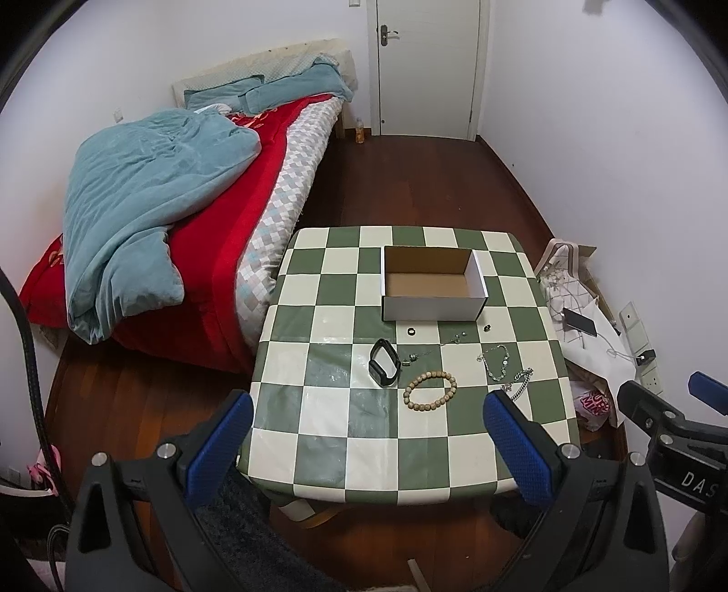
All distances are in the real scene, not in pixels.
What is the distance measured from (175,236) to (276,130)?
766mm

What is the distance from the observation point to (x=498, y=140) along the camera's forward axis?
5.550ft

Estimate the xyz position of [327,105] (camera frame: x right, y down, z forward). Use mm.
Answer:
(-238, -1229, 1345)

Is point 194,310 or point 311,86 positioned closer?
point 194,310

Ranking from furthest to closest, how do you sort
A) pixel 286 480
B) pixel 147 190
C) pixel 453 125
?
pixel 453 125 → pixel 147 190 → pixel 286 480

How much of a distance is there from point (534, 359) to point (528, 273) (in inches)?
8.84

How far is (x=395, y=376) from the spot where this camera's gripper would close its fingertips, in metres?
0.316

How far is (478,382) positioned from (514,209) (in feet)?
4.814

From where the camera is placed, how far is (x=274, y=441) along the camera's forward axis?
0.386 meters

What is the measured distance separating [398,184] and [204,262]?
1.373 m

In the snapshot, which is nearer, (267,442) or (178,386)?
(267,442)

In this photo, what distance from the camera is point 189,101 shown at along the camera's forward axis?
154.2cm

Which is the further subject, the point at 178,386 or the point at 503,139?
the point at 503,139

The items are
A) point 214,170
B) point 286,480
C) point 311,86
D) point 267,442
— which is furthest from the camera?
point 311,86

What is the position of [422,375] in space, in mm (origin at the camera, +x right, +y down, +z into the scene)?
(91, 106, 441)

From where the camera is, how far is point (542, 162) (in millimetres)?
1188

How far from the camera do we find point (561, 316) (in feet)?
2.575

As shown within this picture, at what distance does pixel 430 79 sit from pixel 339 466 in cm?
252.2

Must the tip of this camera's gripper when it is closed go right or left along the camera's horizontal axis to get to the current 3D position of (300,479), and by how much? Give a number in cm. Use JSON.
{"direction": "left", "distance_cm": 9.9}

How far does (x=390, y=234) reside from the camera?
648 mm

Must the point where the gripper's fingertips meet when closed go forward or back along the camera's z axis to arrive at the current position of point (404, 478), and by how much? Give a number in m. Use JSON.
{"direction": "forward", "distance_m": 0.221}

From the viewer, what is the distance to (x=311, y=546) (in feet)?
1.962

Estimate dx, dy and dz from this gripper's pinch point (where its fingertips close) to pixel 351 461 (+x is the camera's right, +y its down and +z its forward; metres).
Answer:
(-0.022, 0.189, 0.239)

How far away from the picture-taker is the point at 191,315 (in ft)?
1.898

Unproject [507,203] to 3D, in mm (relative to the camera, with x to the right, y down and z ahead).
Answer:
(882, -666, 1504)

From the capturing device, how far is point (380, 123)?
203.9 cm

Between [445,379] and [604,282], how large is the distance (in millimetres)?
955
